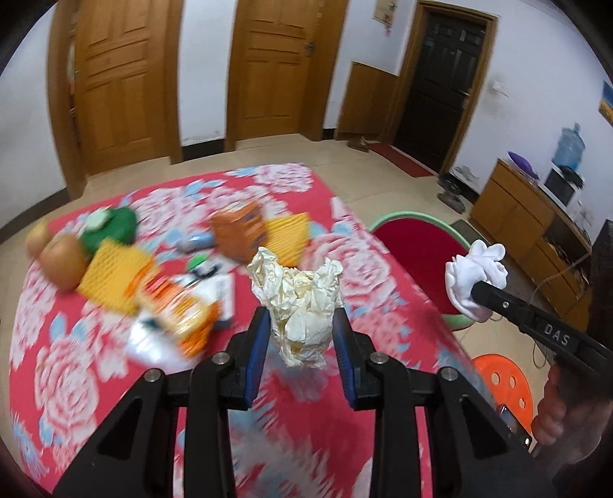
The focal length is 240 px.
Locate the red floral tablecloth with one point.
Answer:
(77,364)

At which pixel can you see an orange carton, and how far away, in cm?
(240,234), 22.5 cm

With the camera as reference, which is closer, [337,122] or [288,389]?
[288,389]

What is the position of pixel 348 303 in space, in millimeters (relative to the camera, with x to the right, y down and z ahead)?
(46, 52, 239)

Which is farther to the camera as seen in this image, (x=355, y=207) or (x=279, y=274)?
(x=355, y=207)

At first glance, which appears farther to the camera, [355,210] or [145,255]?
[355,210]

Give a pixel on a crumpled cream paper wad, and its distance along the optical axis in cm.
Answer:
(297, 297), 12.4 cm

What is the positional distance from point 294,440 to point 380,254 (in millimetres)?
238

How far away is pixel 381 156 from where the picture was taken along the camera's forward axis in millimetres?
2153

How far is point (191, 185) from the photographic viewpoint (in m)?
0.35

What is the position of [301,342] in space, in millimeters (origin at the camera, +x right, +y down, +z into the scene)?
(-1, 46, 116)

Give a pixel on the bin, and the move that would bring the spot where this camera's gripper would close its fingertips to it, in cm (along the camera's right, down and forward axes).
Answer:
[418,218], offset (22.5, -10.3, 29.3)

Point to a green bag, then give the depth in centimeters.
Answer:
(115, 228), 22.9 centimeters

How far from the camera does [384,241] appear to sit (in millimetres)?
440

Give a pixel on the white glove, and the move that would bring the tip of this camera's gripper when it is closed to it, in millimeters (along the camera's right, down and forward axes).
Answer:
(475,280), offset (145, -12, 29)

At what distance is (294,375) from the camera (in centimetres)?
18.0

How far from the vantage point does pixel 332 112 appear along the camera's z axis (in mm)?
2017

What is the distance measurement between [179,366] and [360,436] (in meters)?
0.15

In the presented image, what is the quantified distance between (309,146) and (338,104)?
556mm

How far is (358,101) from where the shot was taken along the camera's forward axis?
2014 mm

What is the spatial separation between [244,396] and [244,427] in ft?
0.38

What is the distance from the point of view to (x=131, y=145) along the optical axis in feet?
4.44

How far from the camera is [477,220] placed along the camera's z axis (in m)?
1.47
